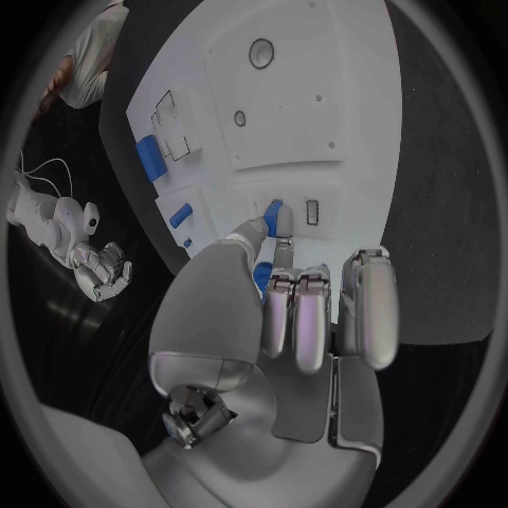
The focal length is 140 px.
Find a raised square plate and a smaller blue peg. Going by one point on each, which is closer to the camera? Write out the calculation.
Raised square plate: pixel (277, 96), depth ≈ 8.6 cm
Smaller blue peg: pixel (181, 216), depth ≈ 19.4 cm
Depths: 8.6 < 19.4
Closer: raised square plate
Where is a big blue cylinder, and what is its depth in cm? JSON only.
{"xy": [148, 159], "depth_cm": 16.9}
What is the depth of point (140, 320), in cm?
81.8
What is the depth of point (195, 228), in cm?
23.2
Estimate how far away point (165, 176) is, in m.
0.213
